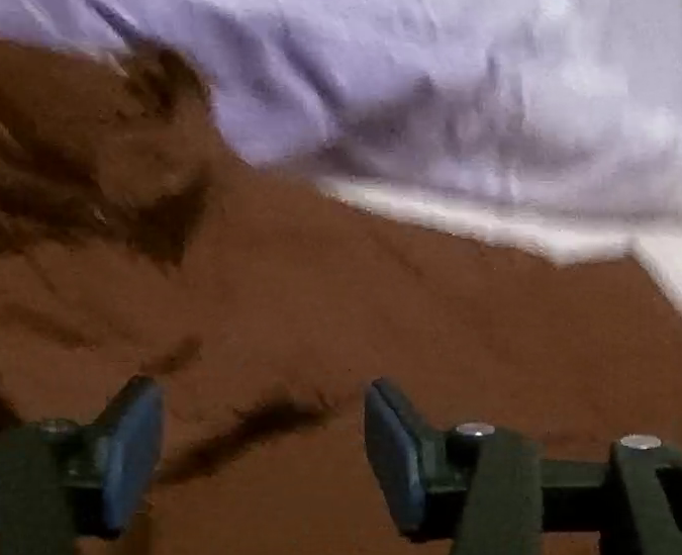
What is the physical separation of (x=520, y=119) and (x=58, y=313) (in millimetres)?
353

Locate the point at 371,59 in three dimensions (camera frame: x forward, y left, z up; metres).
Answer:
(0.452, -0.020, 0.135)

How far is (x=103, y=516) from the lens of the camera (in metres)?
0.10

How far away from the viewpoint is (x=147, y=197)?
1.006ft

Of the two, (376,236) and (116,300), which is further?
(376,236)

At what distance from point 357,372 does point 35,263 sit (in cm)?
14.0

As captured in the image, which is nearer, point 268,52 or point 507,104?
point 268,52

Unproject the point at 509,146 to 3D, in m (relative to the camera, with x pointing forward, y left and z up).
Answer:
(0.507, -0.118, 0.089)

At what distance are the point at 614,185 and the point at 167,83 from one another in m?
0.35

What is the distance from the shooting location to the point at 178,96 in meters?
0.36

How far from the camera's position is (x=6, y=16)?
36.0 cm

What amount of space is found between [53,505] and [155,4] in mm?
380

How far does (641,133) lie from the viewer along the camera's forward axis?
58.7cm

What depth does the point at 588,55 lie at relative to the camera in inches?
27.56

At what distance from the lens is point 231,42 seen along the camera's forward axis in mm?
421

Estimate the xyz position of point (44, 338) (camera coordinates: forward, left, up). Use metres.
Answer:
(0.264, 0.110, -0.024)

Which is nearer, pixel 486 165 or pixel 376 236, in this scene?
pixel 376 236

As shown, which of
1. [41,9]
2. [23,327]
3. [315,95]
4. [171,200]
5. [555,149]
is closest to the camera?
[23,327]

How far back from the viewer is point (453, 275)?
39.0cm

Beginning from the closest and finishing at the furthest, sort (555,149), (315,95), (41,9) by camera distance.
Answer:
(41,9)
(315,95)
(555,149)

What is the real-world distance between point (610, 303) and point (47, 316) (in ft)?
0.99

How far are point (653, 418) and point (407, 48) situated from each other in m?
0.28

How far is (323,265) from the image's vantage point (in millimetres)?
361
